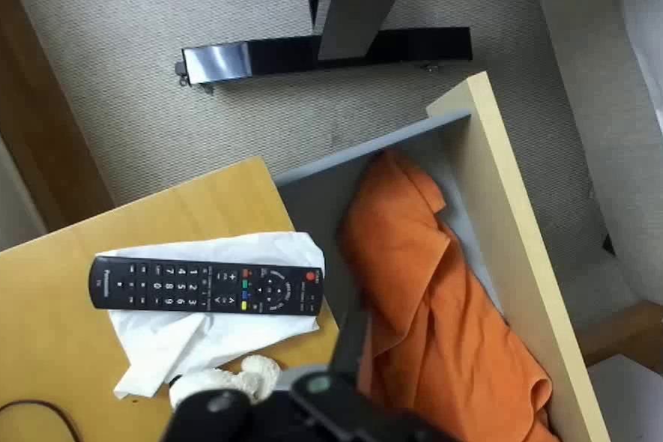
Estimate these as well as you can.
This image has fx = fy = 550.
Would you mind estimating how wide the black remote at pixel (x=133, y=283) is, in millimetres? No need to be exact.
Approximately 48 mm.
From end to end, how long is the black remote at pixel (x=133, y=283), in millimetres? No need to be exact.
Approximately 211 mm.
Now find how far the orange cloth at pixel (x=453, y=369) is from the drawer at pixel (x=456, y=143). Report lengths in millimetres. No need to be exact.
Approximately 324 mm.
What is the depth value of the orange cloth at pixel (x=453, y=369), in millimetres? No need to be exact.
Approximately 801 mm.
